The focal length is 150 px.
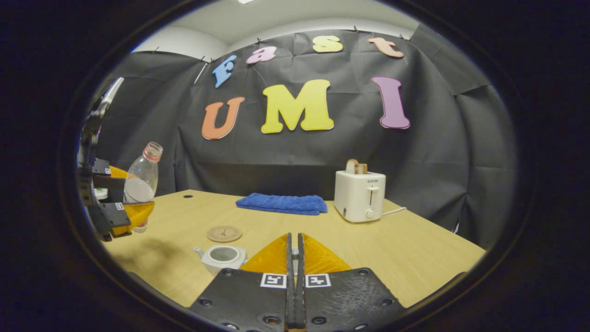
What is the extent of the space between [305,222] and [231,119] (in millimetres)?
773

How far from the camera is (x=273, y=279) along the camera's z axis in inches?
2.57

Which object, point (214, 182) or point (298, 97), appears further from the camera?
point (214, 182)

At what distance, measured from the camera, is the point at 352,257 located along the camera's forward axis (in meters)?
0.254

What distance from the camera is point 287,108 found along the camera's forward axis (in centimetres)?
69.1

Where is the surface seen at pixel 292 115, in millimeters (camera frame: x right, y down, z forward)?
(-4, -362, 688)

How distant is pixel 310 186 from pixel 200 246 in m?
0.557

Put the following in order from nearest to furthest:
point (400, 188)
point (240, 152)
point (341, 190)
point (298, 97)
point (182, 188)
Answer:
point (341, 190), point (400, 188), point (298, 97), point (240, 152), point (182, 188)

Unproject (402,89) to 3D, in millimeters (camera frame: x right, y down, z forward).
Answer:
(538, -509, 473)

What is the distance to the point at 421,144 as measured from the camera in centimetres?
52.1

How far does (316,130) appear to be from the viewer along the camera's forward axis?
662 millimetres

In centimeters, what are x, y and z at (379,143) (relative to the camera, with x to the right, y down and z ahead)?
(38.1, -18.4, 58.7)

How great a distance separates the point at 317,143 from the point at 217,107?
2.401ft

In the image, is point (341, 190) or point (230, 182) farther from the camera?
point (230, 182)

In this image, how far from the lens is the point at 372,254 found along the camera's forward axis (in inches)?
9.78

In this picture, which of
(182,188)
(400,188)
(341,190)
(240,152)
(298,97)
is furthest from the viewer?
(182,188)

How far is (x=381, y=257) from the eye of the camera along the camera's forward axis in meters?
0.231

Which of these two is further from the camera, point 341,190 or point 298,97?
point 298,97

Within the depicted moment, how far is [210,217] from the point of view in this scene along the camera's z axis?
0.451 meters

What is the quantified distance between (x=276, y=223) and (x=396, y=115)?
0.716 metres

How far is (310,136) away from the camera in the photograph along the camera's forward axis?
676 millimetres

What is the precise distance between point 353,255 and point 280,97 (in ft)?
2.710

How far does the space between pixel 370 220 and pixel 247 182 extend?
2.077 ft
